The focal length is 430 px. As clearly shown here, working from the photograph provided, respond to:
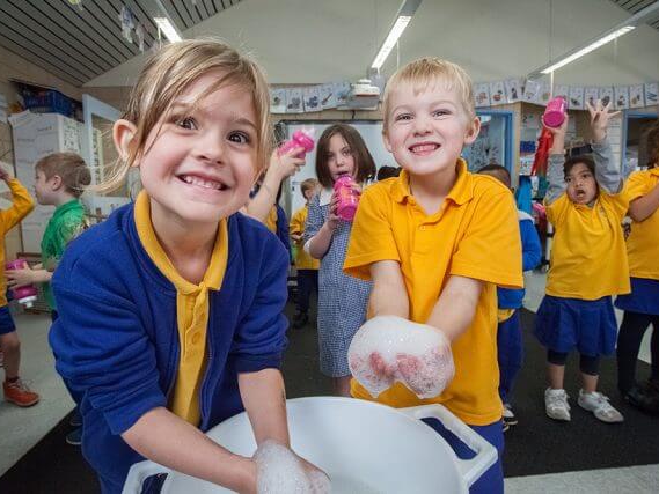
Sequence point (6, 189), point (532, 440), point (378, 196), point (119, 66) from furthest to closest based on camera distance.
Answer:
point (119, 66)
point (6, 189)
point (532, 440)
point (378, 196)

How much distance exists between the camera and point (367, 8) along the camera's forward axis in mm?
5262

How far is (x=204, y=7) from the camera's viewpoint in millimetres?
4636

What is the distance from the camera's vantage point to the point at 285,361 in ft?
8.13

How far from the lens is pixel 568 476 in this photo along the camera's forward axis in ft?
4.56

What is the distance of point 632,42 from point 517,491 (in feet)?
21.0

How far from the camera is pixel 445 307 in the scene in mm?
709

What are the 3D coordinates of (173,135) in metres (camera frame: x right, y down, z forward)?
(-0.20, -0.14, 0.55)

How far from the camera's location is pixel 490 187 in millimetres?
806

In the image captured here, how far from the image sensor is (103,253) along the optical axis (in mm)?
558

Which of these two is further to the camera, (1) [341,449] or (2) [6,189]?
(2) [6,189]

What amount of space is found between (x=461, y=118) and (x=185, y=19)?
4889 millimetres

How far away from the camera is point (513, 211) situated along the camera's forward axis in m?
0.79

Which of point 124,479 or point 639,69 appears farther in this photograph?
point 639,69

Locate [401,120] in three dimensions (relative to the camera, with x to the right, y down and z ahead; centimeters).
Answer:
(13, -23, 79)

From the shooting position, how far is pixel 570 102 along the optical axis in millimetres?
5454

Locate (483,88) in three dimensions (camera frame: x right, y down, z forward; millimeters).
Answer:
(1927, -1988, 5362)

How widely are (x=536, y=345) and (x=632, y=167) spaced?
13.0ft

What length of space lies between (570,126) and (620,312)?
10.6 feet

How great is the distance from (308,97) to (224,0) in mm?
1399

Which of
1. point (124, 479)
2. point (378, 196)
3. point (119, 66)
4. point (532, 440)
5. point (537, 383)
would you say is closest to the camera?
point (124, 479)

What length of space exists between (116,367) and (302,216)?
2918mm

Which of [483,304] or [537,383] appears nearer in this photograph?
[483,304]
